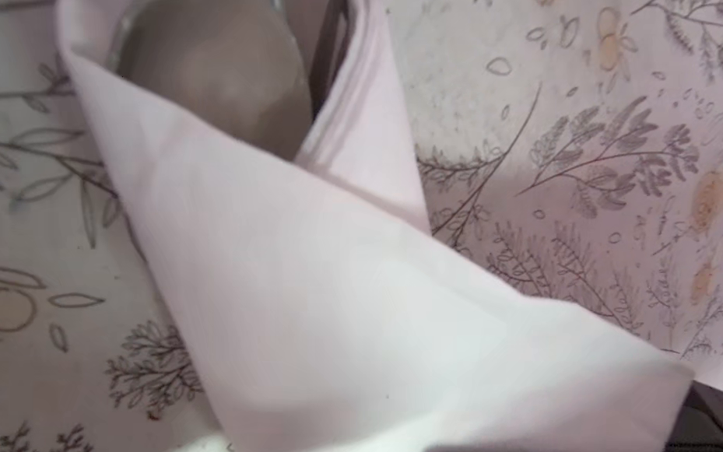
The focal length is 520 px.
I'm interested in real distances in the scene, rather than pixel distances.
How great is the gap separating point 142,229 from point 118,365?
0.99 inches

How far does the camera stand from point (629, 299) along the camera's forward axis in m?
0.199

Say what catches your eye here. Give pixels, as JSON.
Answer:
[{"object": "spoon", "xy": [210, 55]}]

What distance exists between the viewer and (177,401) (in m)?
0.109

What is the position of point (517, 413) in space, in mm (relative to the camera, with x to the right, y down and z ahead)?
(37, 42, 116)

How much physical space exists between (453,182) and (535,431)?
0.064m

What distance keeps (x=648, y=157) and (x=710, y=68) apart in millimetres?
50

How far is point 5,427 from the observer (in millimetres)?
95

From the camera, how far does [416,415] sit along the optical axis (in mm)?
112

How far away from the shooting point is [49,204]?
95 mm

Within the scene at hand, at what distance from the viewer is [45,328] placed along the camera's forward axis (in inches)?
3.80

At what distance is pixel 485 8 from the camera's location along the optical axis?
0.452ft

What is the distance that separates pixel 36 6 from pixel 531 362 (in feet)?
0.350

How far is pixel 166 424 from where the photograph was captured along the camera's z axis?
109 millimetres

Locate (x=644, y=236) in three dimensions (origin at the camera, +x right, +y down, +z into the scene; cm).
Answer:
(11.4, 0.4, 19.7)

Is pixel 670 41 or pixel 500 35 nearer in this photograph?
pixel 500 35

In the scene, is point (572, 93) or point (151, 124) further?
point (572, 93)
